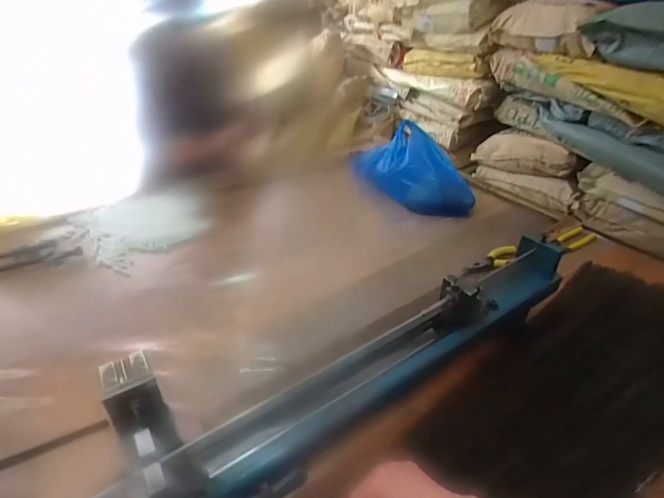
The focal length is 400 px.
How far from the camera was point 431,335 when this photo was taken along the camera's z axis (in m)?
0.662

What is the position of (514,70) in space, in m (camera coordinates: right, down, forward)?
(0.703, -0.685, 1.523)

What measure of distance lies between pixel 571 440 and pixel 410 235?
1.646 feet

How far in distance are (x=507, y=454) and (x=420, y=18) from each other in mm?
1714

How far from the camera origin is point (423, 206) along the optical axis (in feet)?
3.451

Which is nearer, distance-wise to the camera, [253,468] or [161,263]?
[253,468]

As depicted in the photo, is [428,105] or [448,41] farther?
[428,105]

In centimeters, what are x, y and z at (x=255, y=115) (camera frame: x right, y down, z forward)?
(-26.5, -46.2, 136.9)

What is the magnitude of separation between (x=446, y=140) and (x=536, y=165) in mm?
445

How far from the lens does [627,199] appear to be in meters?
1.346

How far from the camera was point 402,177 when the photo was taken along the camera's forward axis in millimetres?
1064

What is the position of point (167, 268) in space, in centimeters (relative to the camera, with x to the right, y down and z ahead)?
(-37.6, 4.5, 90.7)

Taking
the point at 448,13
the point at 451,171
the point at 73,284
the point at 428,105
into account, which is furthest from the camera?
the point at 428,105

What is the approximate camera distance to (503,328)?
2.513ft

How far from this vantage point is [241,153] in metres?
1.415

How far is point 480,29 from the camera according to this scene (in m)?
1.546

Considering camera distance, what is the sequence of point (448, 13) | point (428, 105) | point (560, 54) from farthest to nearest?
point (428, 105)
point (448, 13)
point (560, 54)

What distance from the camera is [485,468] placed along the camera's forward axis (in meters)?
0.827

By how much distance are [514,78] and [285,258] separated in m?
1.224

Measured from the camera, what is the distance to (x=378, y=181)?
3.691ft

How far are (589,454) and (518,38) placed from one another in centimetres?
138.2

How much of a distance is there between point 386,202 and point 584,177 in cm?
88.3

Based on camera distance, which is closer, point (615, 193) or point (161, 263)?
point (161, 263)
